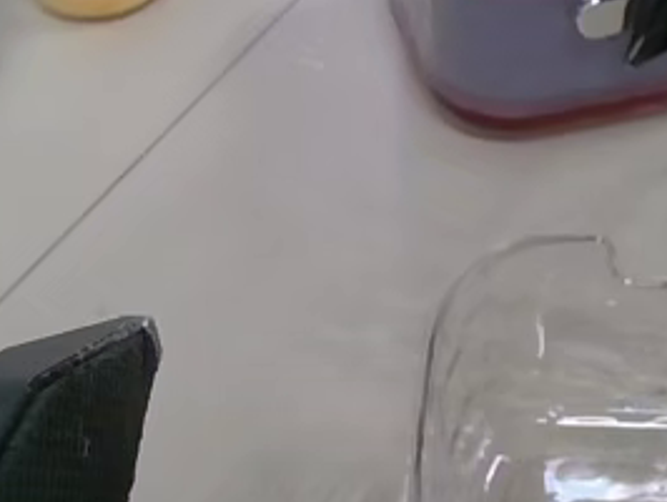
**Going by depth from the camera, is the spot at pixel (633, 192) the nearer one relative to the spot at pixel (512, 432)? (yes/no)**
No.

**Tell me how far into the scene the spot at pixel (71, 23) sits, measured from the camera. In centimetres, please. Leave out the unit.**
51.5

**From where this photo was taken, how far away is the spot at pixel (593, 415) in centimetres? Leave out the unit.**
31.4

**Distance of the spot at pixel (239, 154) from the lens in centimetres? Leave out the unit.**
42.9

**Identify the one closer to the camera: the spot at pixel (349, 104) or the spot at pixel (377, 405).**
spot at pixel (377, 405)

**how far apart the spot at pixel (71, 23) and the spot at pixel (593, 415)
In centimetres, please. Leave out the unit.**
34.0

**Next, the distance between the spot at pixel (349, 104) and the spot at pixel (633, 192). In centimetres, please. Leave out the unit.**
13.4

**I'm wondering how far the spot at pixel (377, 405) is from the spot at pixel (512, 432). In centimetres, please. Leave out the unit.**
4.5

